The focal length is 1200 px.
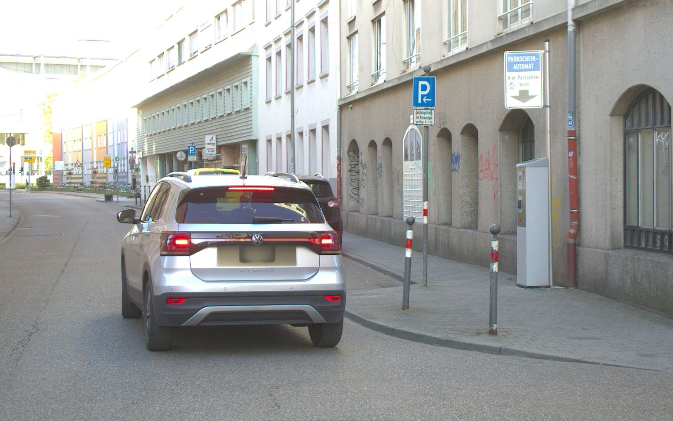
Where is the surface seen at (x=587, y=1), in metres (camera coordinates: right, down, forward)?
(3.21, -2.57, 15.23)

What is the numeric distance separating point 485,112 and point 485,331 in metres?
8.83

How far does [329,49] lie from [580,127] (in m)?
21.3

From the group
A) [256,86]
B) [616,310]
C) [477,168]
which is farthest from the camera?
[256,86]

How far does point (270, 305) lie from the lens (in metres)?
9.94

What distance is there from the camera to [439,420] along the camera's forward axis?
7380 millimetres

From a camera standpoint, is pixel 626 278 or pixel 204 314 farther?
pixel 626 278

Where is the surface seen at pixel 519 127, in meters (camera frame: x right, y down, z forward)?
(2.89, -1.22, 18.72)

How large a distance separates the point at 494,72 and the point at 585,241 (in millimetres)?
5025

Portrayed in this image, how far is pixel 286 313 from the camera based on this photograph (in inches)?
393

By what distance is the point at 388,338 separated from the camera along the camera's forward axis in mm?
11560

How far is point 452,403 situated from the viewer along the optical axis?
801cm

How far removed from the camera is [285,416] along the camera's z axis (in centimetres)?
749

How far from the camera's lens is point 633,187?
567 inches

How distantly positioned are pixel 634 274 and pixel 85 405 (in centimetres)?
792

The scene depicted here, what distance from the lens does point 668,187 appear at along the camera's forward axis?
533 inches

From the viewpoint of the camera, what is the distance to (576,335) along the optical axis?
11476mm

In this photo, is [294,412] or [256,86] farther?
[256,86]

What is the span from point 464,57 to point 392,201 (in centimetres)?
750

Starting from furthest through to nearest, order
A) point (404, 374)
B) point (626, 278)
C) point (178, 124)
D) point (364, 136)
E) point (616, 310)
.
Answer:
1. point (178, 124)
2. point (364, 136)
3. point (626, 278)
4. point (616, 310)
5. point (404, 374)

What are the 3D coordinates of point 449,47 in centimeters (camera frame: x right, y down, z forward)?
(213, -292, 2229)

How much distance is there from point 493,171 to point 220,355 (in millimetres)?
10258
